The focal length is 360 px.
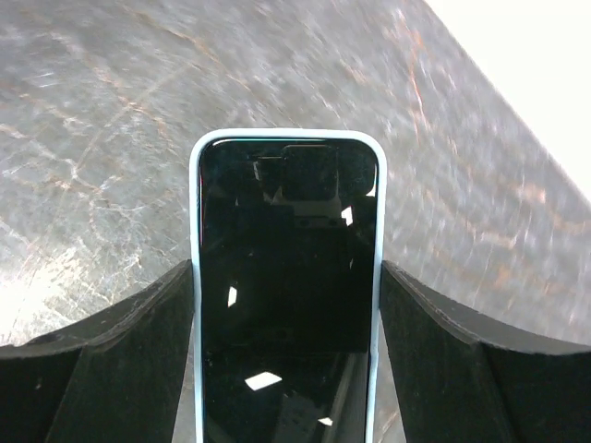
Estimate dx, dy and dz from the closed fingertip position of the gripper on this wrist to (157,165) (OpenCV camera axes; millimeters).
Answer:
(-79, -54, 64)

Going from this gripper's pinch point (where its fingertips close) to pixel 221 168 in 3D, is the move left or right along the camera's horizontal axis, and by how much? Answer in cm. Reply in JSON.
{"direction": "left", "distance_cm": 2.5}

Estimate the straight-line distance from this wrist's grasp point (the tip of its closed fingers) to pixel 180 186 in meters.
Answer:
0.10

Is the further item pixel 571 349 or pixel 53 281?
pixel 53 281

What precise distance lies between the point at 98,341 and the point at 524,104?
0.40 metres

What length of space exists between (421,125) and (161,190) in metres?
0.21

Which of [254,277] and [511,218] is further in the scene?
[511,218]

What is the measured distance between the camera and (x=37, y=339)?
77 millimetres

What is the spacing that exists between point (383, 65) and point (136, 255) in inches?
9.28

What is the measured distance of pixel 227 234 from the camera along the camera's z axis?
0.14 m

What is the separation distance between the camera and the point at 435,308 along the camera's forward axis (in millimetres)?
96

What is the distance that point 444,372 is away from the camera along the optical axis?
8.5cm

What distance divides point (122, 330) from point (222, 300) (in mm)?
56

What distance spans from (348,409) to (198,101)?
195 mm

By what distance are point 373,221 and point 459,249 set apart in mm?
169

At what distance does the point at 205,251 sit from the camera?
0.445 ft

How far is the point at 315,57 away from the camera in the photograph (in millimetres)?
271

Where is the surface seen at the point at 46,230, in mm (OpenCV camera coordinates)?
(-129, 4, 187)

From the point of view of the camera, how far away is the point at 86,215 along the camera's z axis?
0.20 meters

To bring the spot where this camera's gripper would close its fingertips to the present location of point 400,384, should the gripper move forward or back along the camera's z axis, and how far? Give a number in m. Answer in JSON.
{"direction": "back", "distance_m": 0.029}

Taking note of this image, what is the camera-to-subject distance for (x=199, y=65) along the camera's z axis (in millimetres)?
237

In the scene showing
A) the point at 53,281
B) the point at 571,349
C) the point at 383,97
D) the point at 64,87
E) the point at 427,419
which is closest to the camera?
the point at 571,349

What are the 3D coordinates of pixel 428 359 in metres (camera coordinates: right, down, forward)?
(0.036, 0.036, 0.095)

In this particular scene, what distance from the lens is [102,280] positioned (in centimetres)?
19.0

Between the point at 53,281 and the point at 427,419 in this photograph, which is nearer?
the point at 427,419

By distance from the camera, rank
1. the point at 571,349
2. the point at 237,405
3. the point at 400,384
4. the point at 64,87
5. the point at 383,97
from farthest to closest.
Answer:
the point at 383,97, the point at 64,87, the point at 237,405, the point at 400,384, the point at 571,349

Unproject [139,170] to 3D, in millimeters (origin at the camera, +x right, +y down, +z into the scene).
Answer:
(-90, -30, 209)
